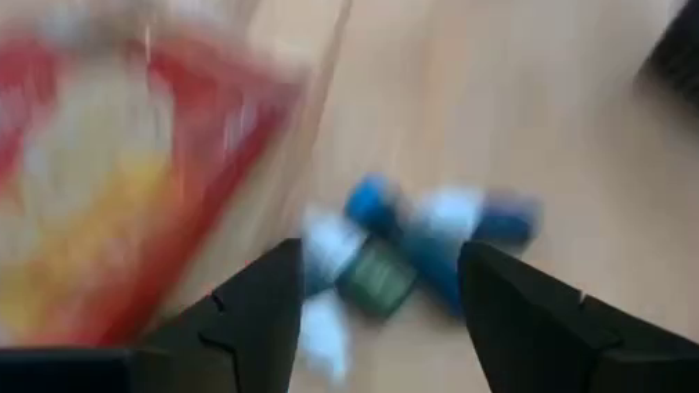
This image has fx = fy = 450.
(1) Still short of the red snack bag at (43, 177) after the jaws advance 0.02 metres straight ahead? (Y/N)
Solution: Y
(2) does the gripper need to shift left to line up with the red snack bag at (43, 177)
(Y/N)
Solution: Y
